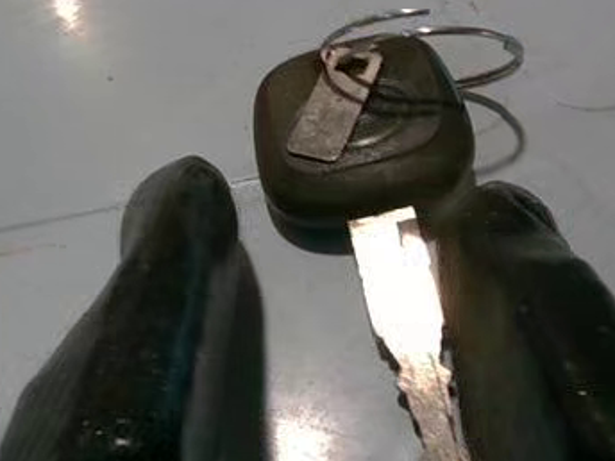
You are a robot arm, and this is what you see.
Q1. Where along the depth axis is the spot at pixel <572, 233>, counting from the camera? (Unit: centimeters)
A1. around 11.1 cm

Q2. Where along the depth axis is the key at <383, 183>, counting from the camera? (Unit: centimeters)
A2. around 11.6 cm

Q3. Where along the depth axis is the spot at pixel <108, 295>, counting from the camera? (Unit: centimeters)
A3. around 8.0 cm

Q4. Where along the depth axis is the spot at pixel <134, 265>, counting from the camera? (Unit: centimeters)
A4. around 8.6 cm

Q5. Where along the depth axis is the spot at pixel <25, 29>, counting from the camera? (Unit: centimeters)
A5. around 15.0 cm

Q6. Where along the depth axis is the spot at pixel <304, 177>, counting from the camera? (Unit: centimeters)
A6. around 11.6 cm

